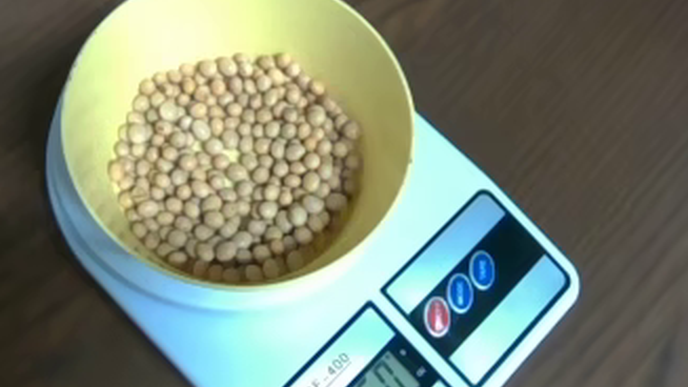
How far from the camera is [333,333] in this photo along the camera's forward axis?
27.4 cm

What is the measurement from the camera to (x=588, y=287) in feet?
1.078

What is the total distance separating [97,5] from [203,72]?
9.3cm

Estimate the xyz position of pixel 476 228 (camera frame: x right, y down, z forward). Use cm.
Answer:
(5.5, 1.5, 30.7)

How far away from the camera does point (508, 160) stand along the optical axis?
1.134ft

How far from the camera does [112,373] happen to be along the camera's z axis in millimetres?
269

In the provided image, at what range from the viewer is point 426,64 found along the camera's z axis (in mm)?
357

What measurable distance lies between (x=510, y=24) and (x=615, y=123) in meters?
0.073

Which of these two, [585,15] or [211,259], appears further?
[585,15]

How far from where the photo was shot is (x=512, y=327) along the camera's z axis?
0.297 m

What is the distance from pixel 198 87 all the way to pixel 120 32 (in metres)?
0.043

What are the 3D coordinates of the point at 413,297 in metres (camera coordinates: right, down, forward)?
(0.027, 0.043, 0.289)

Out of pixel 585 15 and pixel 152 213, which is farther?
pixel 585 15

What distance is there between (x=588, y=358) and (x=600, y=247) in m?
0.054

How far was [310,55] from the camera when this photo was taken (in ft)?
0.928

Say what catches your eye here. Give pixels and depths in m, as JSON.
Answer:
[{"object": "scale", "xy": [186, 356], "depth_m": 0.258}, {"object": "buttons", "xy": [461, 291], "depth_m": 0.296}, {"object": "beans", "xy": [234, 167], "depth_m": 0.269}, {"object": "bowl", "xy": [386, 102], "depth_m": 0.260}]

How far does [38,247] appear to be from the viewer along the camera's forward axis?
28.1 centimetres

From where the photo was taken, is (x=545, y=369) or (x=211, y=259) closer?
(x=211, y=259)
